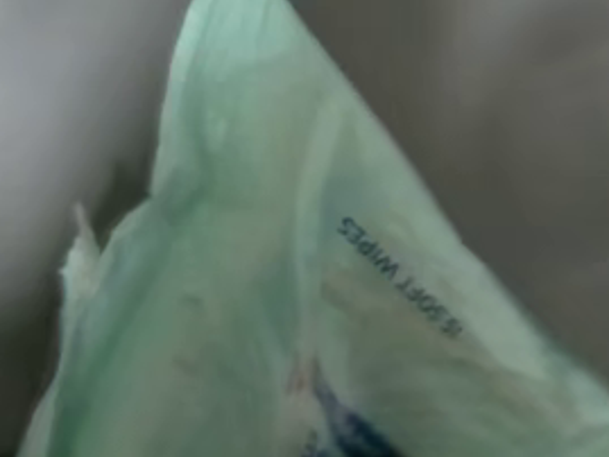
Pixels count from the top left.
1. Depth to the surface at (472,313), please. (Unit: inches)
The range from the camera to the surface at (472,313) is 3.7 in.
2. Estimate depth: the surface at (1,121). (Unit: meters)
Along the camera's viewing axis, the surface at (1,121) is 0.088 m out.
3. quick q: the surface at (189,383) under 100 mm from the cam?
Yes
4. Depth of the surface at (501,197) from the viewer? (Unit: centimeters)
Looking through the camera, the surface at (501,197) is about 13.3 cm away.
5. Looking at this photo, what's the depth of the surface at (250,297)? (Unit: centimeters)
The distance between the lens and the surface at (250,297) is 7.4 cm.
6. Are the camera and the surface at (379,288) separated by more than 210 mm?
No
